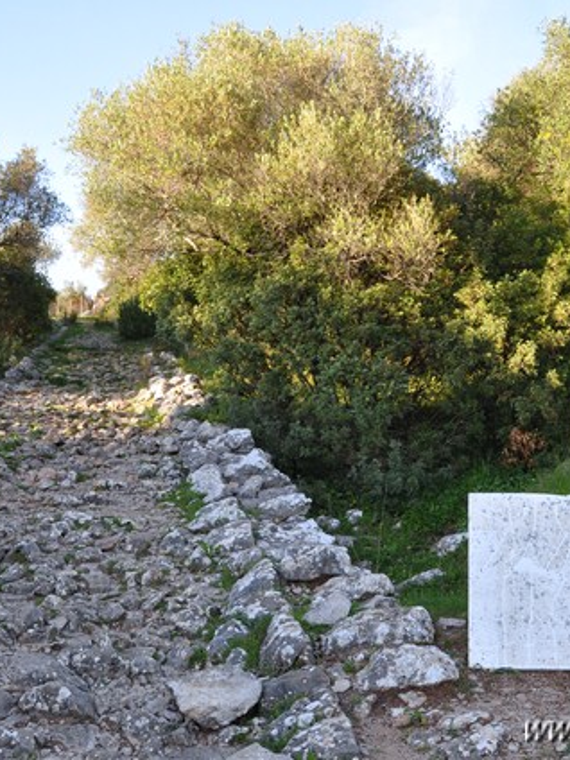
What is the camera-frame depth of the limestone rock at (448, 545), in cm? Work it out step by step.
Edges: (432, 550), (467, 537)
Real span parallel to the image plane ≈ 36.6 cm
Span in the image = sqrt((467 - 432)^2 + (550 - 537)^2) = 37 px
Focal length ≈ 910 px
Distance from the camera = focal length * real span / span in the image = 910 * 36.6 / 37 = 900.2 cm
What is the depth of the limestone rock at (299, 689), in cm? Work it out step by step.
Edges: (259, 701), (328, 676)
Real span parallel to the image plane ≈ 41.9 cm
Span in the image = sqrt((328 - 259)^2 + (701 - 676)^2) = 73 px
Distance from the camera = focal length * real span / span in the image = 910 * 41.9 / 73 = 522.3 cm
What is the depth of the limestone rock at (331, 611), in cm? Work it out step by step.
Edges: (303, 619), (351, 601)
Real span parallel to the image plane ≈ 34.7 cm
Span in the image = sqrt((351 - 303)^2 + (619 - 601)^2) = 51 px
Distance from the camera = focal length * real span / span in the image = 910 * 34.7 / 51 = 619.2 cm
